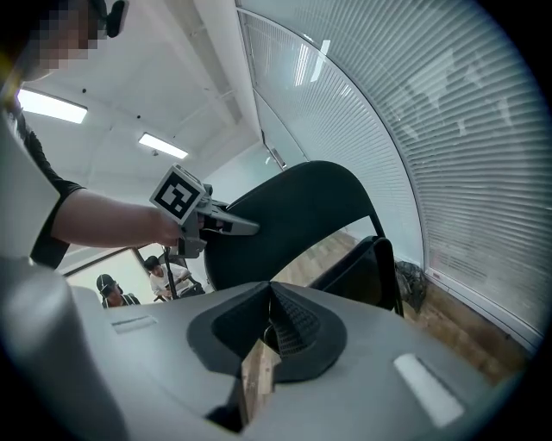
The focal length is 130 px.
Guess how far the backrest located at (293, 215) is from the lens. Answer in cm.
About 27.6 cm
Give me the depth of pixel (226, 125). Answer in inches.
About 132.8 in
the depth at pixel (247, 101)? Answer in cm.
About 199.2 cm
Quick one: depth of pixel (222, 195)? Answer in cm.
About 378.4 cm
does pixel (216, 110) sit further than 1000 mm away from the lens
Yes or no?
Yes
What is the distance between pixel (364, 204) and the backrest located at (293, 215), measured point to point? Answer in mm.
About 194 mm
